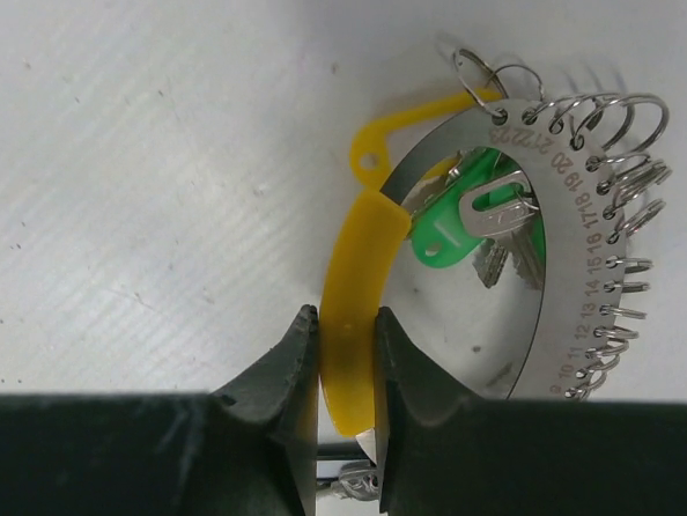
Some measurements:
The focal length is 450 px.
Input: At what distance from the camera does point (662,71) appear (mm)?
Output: 126 mm
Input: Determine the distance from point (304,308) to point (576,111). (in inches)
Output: 4 in
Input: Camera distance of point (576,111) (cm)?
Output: 12 cm
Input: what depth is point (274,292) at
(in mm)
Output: 162 mm
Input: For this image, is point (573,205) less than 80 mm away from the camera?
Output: no
